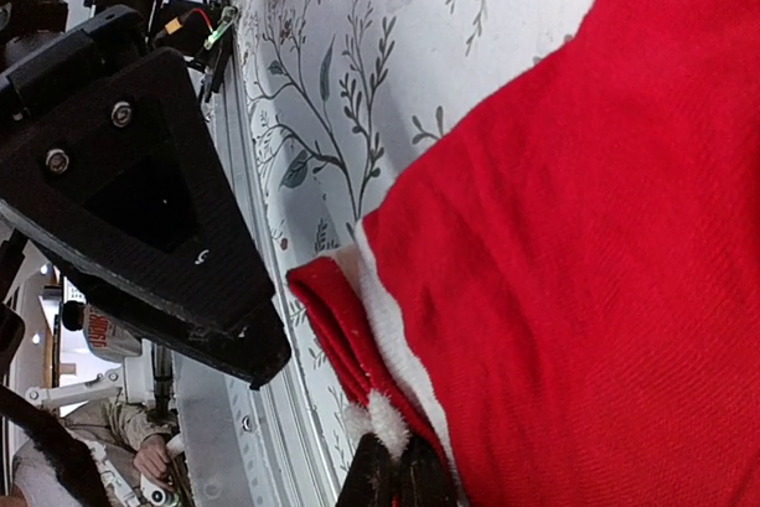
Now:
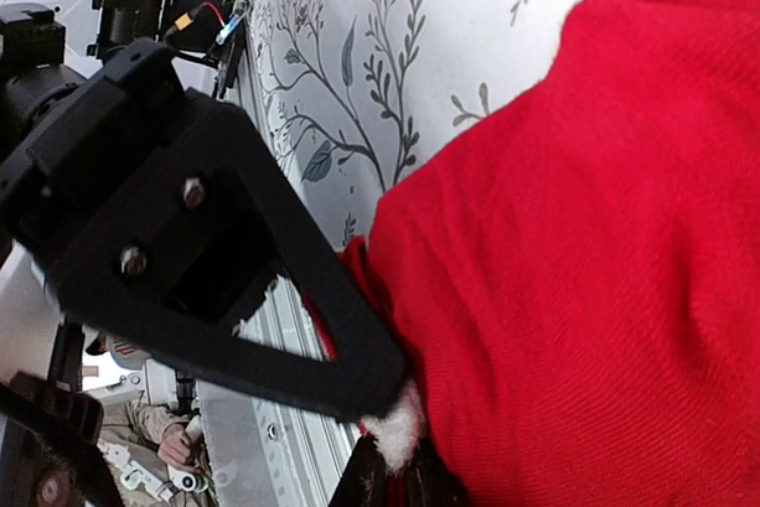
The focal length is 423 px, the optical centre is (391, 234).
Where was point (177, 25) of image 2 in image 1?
[167, 29]
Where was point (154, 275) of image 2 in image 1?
moved
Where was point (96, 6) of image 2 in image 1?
[87, 4]
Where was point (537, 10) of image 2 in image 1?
[488, 43]
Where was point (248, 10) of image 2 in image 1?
[236, 17]
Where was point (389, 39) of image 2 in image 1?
[363, 59]
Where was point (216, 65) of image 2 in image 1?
[203, 68]
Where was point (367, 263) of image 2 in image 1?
moved
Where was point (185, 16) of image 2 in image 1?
[175, 21]
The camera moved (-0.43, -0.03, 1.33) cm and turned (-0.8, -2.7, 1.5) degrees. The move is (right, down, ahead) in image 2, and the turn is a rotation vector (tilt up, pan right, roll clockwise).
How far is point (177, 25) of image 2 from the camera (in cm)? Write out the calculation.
Same point in image 1: (167, 29)
Lens distortion: too large to triangulate
Depth by eye ≈ 34.1 cm
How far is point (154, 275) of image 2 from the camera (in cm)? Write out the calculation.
Same point in image 1: it moved, so can't triangulate
Depth by eye ≈ 8.7 cm
